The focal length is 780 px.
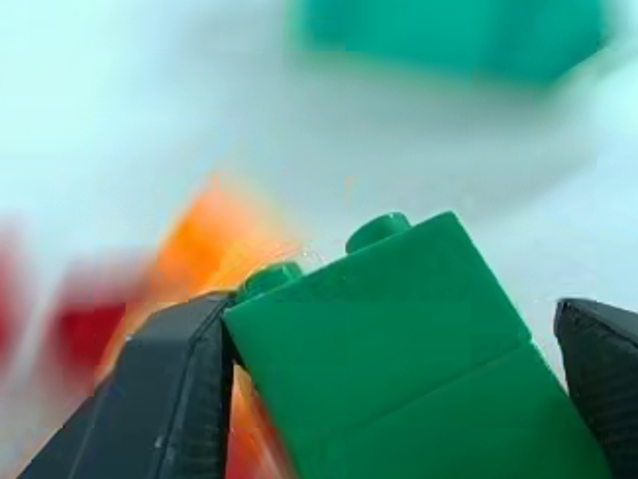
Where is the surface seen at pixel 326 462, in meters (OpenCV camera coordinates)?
(0.001, 0.025, 0.087)

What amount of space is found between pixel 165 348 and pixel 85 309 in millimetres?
152

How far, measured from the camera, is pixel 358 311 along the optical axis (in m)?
0.094

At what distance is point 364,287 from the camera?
95mm

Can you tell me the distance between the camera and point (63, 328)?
0.225 meters

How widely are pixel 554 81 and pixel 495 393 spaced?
32.4cm

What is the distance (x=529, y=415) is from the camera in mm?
86

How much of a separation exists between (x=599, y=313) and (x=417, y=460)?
31 mm

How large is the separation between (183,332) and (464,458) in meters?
0.034

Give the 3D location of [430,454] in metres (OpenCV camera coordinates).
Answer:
(0.013, 0.024, 0.085)

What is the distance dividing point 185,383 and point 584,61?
34.0cm

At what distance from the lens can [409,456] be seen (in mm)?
86

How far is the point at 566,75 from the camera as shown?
0.378m

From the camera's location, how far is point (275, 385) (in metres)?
0.091

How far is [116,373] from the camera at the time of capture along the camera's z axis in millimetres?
78

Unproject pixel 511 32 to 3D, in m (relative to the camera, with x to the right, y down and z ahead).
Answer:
(0.093, -0.100, 0.375)

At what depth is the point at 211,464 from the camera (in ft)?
0.279
